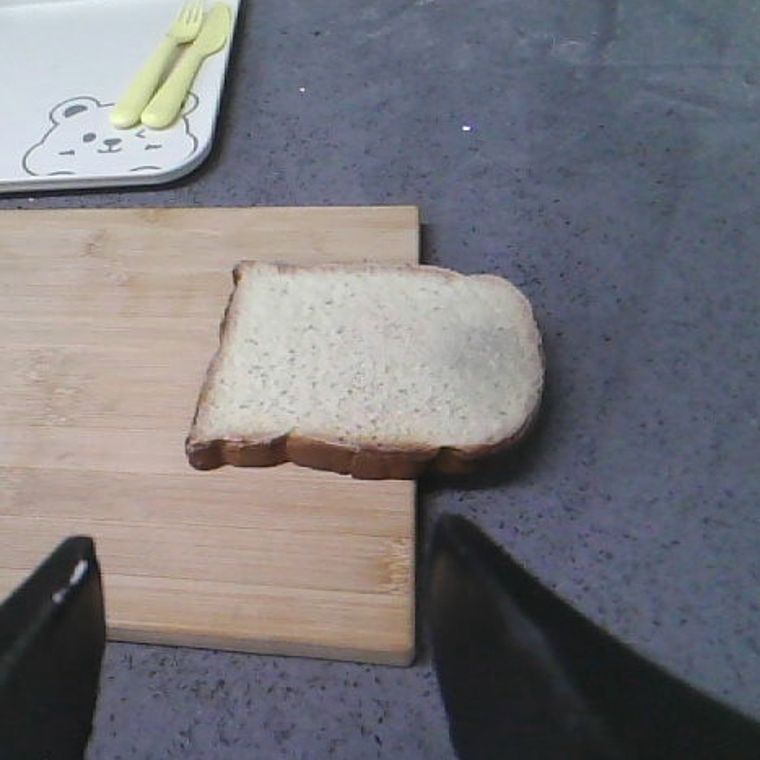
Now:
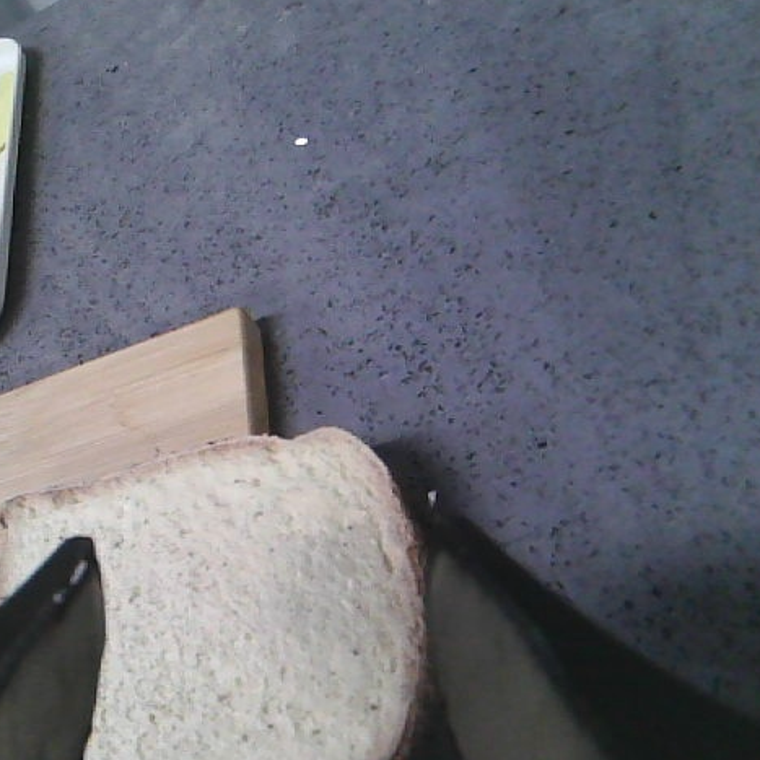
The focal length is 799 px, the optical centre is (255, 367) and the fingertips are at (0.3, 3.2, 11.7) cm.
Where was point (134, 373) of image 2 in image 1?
[328, 222]
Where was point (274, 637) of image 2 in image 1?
[441, 369]
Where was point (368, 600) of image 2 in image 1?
[507, 365]
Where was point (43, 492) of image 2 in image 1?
[270, 262]
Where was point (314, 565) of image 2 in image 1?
[473, 341]
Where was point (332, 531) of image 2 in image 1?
[488, 328]
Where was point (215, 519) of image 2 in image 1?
[405, 305]
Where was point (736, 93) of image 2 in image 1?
out of view
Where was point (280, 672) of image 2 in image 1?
[443, 386]
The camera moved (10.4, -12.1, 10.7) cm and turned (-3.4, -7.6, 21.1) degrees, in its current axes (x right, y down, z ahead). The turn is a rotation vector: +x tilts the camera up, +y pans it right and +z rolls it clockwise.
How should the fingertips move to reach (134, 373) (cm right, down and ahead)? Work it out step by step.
In image 1: (328, 222)
Lens distortion: small
Corrected for the turn = (328, 222) rotated by (3.4, 7.6, -21.1) degrees = (368, 134)
Shift in y = 134 - 373 = -239 px
Pixels from centre = 134 - 367 = -233 px
Depth = (focal length * move down - pixels from centre * move ahead) / shift = (799 * (-12.1) - (-233) * 10.7) / (-239) = (-9667.9 - (-2493.1)) / (-239) = -7174.8 / (-239) = 30.0 cm
Right of the camera = (x - centre x) * depth / focal length = (134 - 255) * 30.0 / 799 = -4.5 cm
Down from the camera = (y - centre y) * depth / focal length = (373 - 367) * 30.0 / 799 = 0.2 cm
Offset = (right, down, depth) - fingertips = (-4.5, 0.2, 30.0) - (0.3, 3.2, 11.7) = (-4.8, -3.0, 18.3) cm
If I closed now, would that point be between the fingertips? no
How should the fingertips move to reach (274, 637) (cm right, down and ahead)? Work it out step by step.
In image 1: (441, 369)
Lens distortion: small
Corrected for the turn = (441, 369) rotated by (3.4, 7.6, -21.1) degrees = (534, 232)
Shift in y = 232 - 637 = -405 px
Pixels from centre = 232 - 367 = -135 px
Depth = (focal length * move down - pixels from centre * move ahead) / shift = (799 * (-12.1) - (-135) * 10.7) / (-405) = (-9667.9 - (-1444.5)) / (-405) = -8223.4 / (-405) = 20.3 cm
Right of the camera = (x - centre x) * depth / focal length = (274 - 255) * 20.3 / 799 = 0.5 cm
Down from the camera = (y - centre y) * depth / focal length = (637 - 367) * 20.3 / 799 = 6.9 cm
Offset = (right, down, depth) - fingertips = (0.5, 6.9, 20.3) - (0.3, 3.2, 11.7) = (0.2, 3.7, 8.6) cm
If I closed now, would that point be between the fingertips? no
